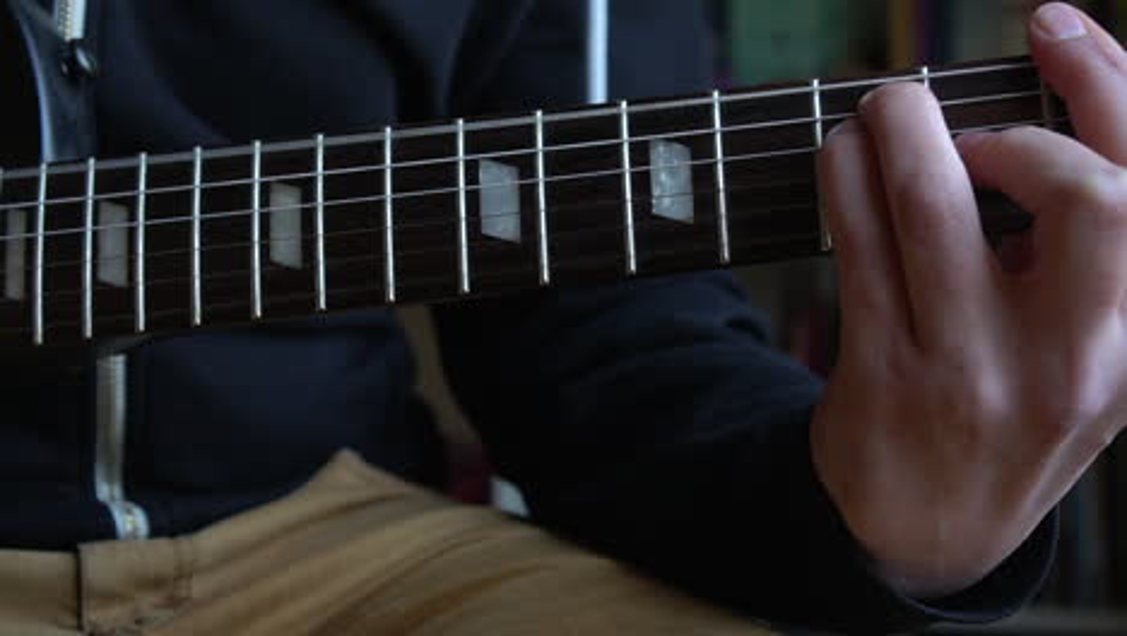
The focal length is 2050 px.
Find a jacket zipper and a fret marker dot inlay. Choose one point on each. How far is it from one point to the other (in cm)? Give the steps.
Jacket zipper: at (114, 451), depth ≈ 67.9 cm
Fret marker dot inlay: at (673, 181), depth ≈ 56.9 cm
Gap in the image plane ≈ 19.7 cm
Depth gap = 67.9 - 56.9 = 11.0 cm
Straight-line distance = sqrt(gap in the image plane^2 + depth gap^2) = sqrt(19.7^2 + 11.0^2) = 22.6 cm
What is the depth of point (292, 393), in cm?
72.4
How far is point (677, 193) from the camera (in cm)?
56.8
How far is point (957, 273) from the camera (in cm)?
51.7
